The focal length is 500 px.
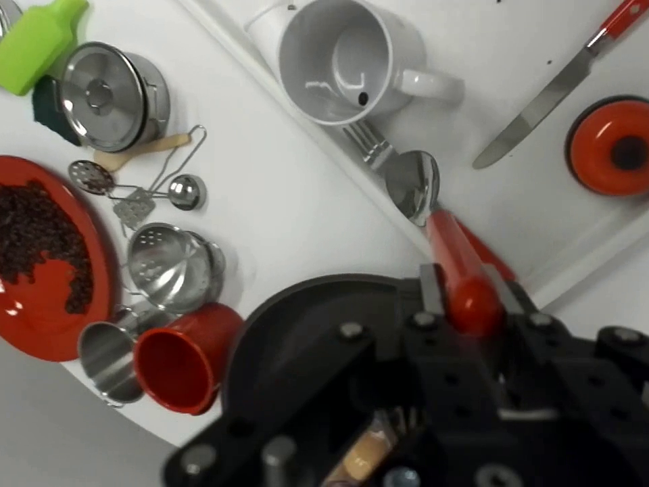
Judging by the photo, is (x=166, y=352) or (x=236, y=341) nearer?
(x=236, y=341)

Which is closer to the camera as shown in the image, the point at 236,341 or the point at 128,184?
the point at 236,341

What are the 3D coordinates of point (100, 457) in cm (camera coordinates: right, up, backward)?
(-34.2, -32.8, -78.8)

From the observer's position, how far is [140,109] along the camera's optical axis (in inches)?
18.45

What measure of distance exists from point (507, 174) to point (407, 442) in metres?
0.34

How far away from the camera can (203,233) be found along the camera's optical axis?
0.54 metres

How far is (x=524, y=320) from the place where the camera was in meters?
0.13

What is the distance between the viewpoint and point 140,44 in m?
0.49

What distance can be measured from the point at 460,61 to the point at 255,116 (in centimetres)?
19.1

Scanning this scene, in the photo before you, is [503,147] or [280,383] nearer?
[280,383]

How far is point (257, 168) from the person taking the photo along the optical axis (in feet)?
1.59

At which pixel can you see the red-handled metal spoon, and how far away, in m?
(445, 237), 0.189 m

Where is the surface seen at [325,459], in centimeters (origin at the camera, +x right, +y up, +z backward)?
(0.0, -4.7, -10.8)

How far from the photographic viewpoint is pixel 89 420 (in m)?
0.83

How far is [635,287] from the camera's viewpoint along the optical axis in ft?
1.24

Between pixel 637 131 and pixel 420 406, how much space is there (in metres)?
0.30

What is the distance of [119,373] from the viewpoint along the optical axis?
57.1 centimetres

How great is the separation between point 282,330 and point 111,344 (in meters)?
0.21
